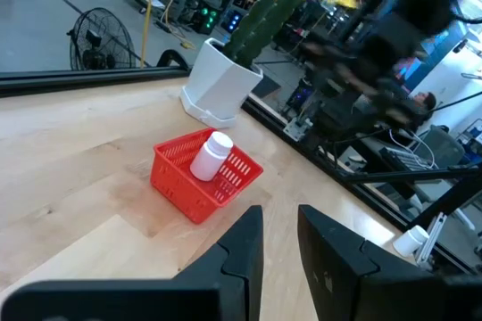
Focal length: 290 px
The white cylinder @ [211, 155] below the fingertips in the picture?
no
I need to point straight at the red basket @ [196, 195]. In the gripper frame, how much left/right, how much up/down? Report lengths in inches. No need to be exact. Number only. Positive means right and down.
-3, 4
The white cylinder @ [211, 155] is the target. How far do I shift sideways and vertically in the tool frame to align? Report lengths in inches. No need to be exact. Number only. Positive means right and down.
-3, 3
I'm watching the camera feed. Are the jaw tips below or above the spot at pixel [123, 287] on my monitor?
above
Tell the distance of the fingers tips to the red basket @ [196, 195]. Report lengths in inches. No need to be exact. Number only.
10
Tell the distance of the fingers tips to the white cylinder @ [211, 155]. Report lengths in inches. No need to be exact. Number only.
12
